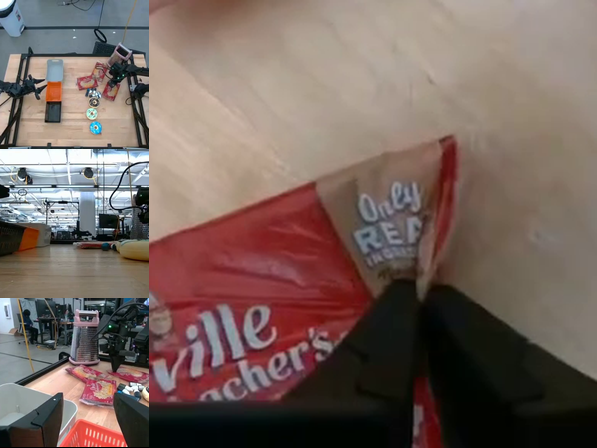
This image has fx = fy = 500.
Input: Please determine how far apart point (493,151) and the red popcorn packet near (168,343) are. Report lengths in centimeters. Number only.
Output: 8.8
Input: Please determine how far apart point (271,280) and point (426,269) are. Report lengths in centimeters. Number only.
Output: 3.5
Input: Please determine how far apart point (537,45) and point (160,359) are. Report lengths in centimeters. Number only.
Output: 11.1
Input: Please determine how far apart point (469,284) and point (238,69) are. Report lengths in centimeters. Number only.
Output: 7.3
Input: the depth at the red popcorn packet near (168,343) in centimeters? Number only.
Output: 11.8
Input: how far away is point (160,359) from the camera in this shot
Report lengths in centimeters. Number only.
Output: 11.9
Input: is point (537,45) further away than 6.2 centimeters from cam
Output: yes
Input: What is the depth value of point (469,284) in centimeters? Number only.
Output: 11.2
